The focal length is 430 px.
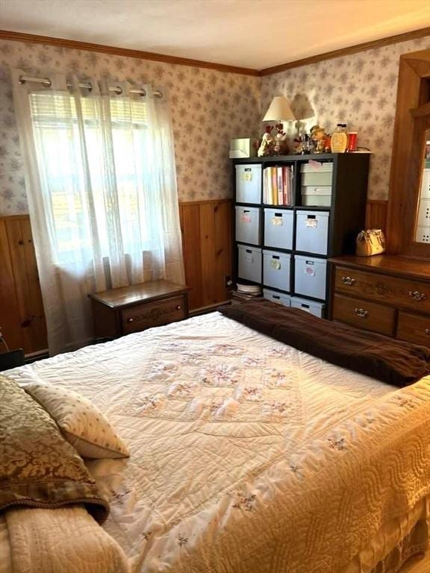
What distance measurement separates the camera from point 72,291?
10.7ft

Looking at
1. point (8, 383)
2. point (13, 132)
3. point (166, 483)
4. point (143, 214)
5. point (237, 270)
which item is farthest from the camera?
point (237, 270)

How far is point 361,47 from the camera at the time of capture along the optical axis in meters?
3.22

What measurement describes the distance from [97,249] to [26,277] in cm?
55

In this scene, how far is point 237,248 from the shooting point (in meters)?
4.19

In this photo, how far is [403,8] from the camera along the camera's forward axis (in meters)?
2.52

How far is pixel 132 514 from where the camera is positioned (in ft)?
3.79

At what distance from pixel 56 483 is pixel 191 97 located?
11.0 feet

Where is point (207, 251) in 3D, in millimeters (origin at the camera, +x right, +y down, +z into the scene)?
(-68, -341, 4137)

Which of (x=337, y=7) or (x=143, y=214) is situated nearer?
(x=337, y=7)

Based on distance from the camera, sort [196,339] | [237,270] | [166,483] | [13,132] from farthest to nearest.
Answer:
[237,270] → [13,132] → [196,339] → [166,483]

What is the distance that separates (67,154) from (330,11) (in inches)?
76.4

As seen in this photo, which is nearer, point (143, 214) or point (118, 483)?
point (118, 483)

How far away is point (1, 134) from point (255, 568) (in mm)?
2915

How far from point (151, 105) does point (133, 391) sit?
8.17 ft

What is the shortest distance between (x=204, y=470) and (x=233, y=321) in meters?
1.24

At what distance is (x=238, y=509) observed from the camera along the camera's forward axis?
1.13m

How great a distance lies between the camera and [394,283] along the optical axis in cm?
285

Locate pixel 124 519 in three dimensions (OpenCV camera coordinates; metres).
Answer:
(-0.24, 0.62, 1.14)

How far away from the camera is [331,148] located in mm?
3316

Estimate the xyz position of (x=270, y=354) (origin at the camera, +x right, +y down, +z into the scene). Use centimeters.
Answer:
(27, 32, 206)

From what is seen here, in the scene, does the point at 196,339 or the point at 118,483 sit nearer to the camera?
the point at 118,483

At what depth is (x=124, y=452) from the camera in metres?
1.38
